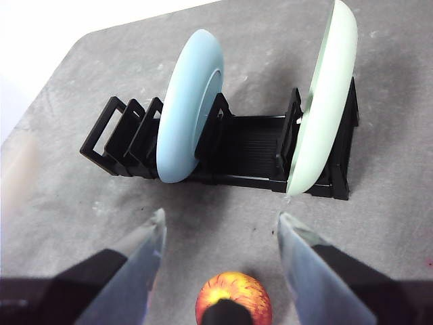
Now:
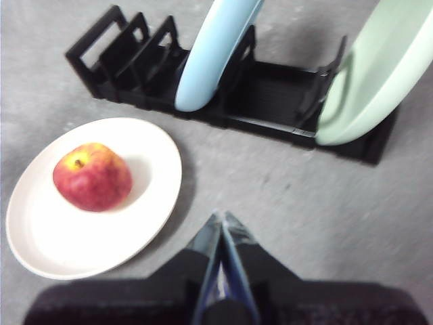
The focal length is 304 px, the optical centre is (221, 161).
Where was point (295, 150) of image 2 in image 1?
[276, 195]
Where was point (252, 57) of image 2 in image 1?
[230, 114]
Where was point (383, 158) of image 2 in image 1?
[353, 189]
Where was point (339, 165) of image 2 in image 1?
[316, 203]
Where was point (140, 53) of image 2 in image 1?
[134, 139]
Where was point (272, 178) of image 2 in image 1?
[259, 225]
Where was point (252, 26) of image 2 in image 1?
[218, 94]
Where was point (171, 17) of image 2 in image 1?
[157, 98]
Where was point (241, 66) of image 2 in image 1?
[220, 125]
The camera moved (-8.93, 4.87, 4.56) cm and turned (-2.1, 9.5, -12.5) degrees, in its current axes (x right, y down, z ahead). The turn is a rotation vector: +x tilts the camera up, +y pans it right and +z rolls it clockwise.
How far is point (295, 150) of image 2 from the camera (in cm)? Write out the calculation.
Same point in image 1: (276, 195)
Lens distortion: small
Without the rotation = (276, 195) rotated by (2.1, -9.5, 12.5) degrees = (218, 189)
Shift in x = 218 - 295 = -77 px
Pixels from centre = 218 - 221 = -3 px
Depth = (focal length · move right - pixels from centre · move ahead) / shift = (304 · (-8.93) - (-3) · 4.56) / (-77) = (-2714.72 - (-13.68)) / (-77) = -2701.04 / (-77) = 35.1 cm
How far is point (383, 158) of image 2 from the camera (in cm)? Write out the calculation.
Same point in image 1: (353, 189)
Lens distortion: small
Without the rotation = (353, 189) rotated by (2.1, -9.5, 12.5) degrees = (289, 198)
Shift in x = 289 - 383 = -94 px
Pixels from centre = 289 - 221 = 68 px
Depth = (focal length · move right - pixels from centre · move ahead) / shift = (304 · (-8.93) - 68 · 4.56) / (-94) = (-2714.72 - 310.08) / (-94) = -3024.8 / (-94) = 32.2 cm
